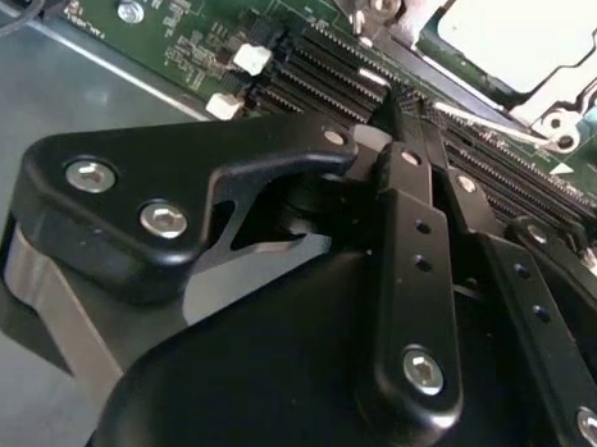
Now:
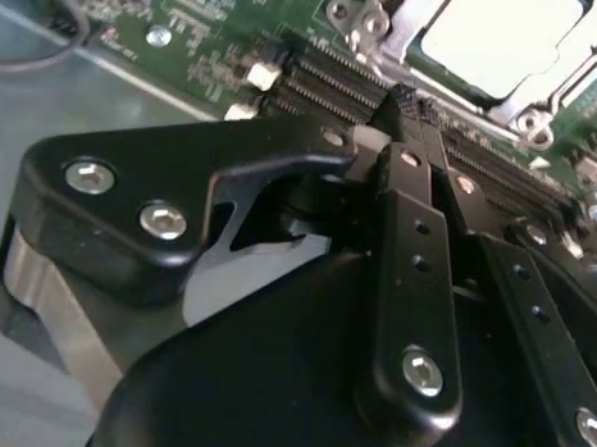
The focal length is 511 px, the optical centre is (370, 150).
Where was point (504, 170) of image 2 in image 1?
[521, 177]
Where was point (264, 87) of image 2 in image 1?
[252, 74]
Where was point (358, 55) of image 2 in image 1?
[362, 39]
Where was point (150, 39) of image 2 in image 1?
[121, 14]
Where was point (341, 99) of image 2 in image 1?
[341, 90]
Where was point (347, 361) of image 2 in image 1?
on the gripper
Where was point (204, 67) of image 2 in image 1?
[184, 49]
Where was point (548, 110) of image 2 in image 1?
[577, 110]
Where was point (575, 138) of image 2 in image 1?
out of view
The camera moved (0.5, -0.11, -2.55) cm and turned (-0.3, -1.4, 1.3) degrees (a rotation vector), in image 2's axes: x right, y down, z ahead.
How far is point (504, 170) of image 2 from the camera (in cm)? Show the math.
Same point in image 1: (521, 177)
Lens distortion: small
With the camera's turn undone = (521, 177) rotated by (0.3, 1.4, -1.3) degrees = (535, 171)
Disparity in x = 535 − 504 = 31 px
Pixels from centre = 535 − 370 = 165 px
Depth = (focal length × move right − pixels from centre × move ahead) ÷ disparity = (511 × 0.5 − 165 × (-2.55)) ÷ 31 = (255.5 − (-420.75)) ÷ 31 = 676.25 ÷ 31 = 21.8 cm
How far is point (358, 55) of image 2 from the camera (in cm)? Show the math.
Same point in image 1: (362, 39)
Lens distortion: small
With the camera's turn undone = (362, 39) rotated by (0.3, 1.4, -1.3) degrees = (372, 36)
Disparity in y = 36 − 55 = -19 px
Pixels from centre = 36 − 150 = -114 px
Depth = (focal length × move down − pixels from centre × move ahead) ÷ disparity = (511 × (-0.11) − (-114) × (-2.55)) ÷ (-19) = (-56.21 − 290.7) ÷ (-19) = -346.91 ÷ (-19) = 18.3 cm
